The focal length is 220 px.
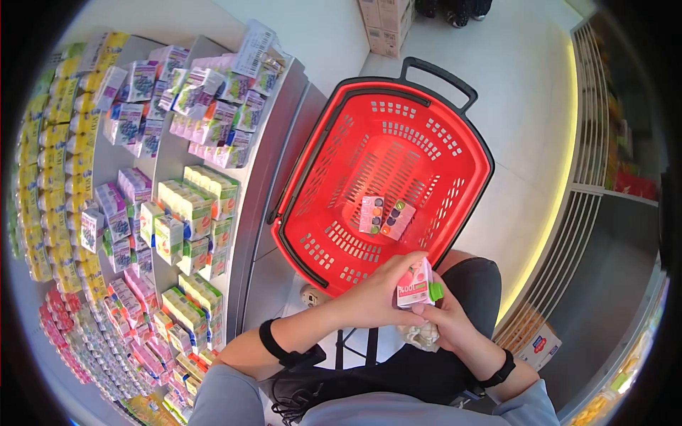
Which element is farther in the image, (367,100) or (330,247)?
(330,247)

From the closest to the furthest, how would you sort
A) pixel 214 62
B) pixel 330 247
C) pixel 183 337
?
1. pixel 214 62
2. pixel 183 337
3. pixel 330 247

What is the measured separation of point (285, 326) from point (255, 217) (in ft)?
0.850

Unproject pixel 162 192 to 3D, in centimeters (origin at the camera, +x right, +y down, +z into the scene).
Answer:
(-34.6, -5.7, 31.5)

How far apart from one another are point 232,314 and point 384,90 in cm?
66.1

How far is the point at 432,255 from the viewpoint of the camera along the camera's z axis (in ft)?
1.432

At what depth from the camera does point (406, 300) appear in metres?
0.285

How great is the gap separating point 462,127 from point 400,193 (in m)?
0.409

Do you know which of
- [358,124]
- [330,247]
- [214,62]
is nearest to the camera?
[214,62]

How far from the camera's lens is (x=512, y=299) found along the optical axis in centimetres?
77.2

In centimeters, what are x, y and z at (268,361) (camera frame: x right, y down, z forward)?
(-11.1, 20.9, 26.7)

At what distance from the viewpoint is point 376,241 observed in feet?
2.629

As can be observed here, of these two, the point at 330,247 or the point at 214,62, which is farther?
the point at 330,247

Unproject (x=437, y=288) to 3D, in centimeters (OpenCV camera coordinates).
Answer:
(13.0, 9.1, 27.3)

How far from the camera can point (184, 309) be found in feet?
1.299

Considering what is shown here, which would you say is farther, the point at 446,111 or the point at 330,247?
the point at 330,247

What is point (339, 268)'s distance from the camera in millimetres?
588

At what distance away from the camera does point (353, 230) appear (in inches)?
31.67

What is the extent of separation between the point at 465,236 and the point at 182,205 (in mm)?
940

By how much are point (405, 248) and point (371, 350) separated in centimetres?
35.0

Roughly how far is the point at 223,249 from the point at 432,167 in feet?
2.276

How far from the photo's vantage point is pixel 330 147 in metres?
0.504

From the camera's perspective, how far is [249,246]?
48.3 centimetres
